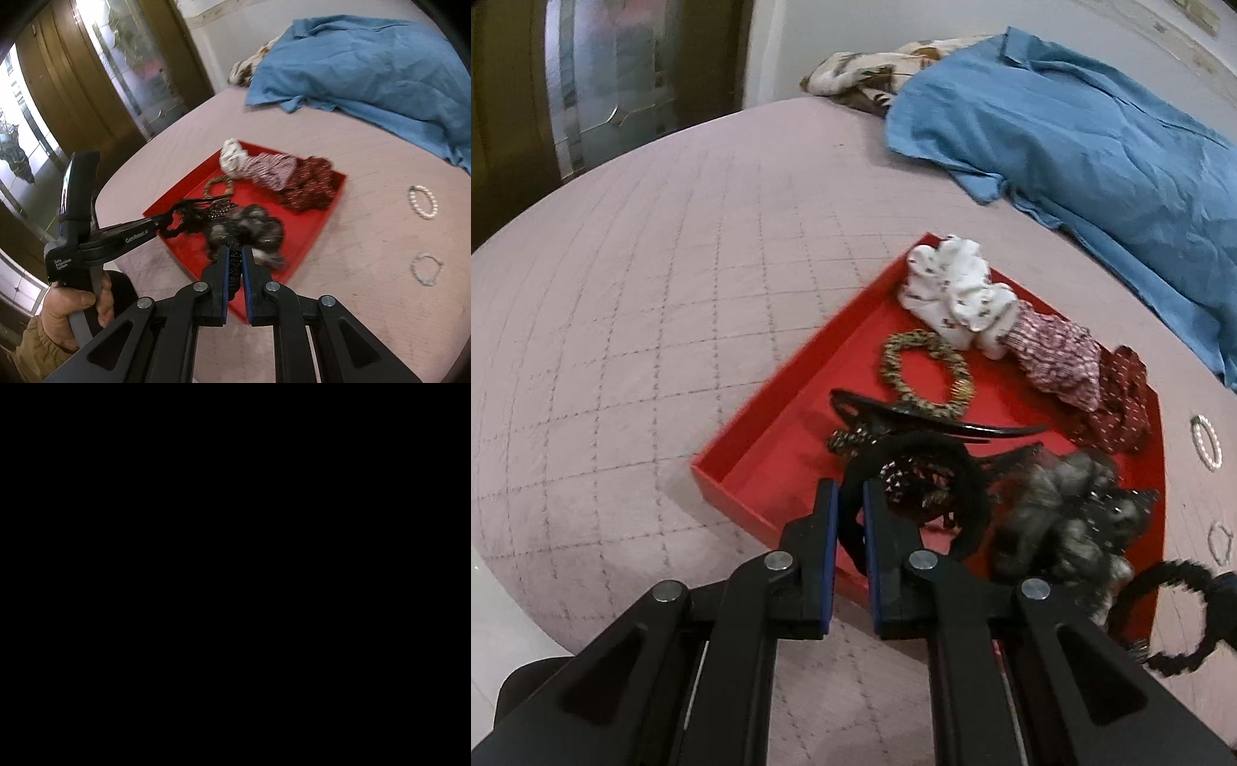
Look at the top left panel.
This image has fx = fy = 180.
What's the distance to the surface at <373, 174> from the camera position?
Roughly 244 millimeters from the viewpoint.
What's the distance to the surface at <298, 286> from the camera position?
Roughly 179 millimeters from the viewpoint.
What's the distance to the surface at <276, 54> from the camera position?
Roughly 498 millimeters from the viewpoint.
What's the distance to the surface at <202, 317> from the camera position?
Roughly 62 millimeters from the viewpoint.
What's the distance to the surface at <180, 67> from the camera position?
Roughly 864 millimeters from the viewpoint.
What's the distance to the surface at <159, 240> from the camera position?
Roughly 276 millimeters from the viewpoint.
